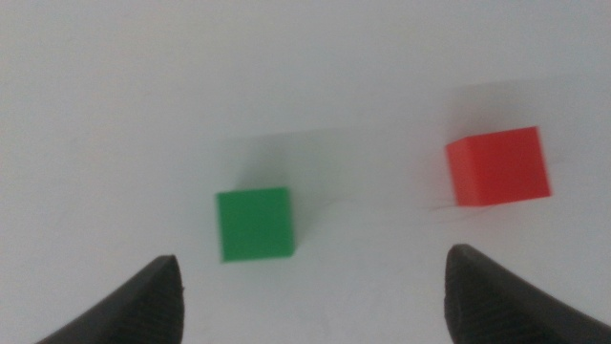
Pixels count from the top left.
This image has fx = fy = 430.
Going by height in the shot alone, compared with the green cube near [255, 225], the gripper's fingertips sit lower.
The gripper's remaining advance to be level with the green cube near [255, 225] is 161 mm.
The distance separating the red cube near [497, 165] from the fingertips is 200 mm.
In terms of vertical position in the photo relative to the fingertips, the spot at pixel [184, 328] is further down.
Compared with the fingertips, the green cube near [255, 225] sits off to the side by 39 mm left.
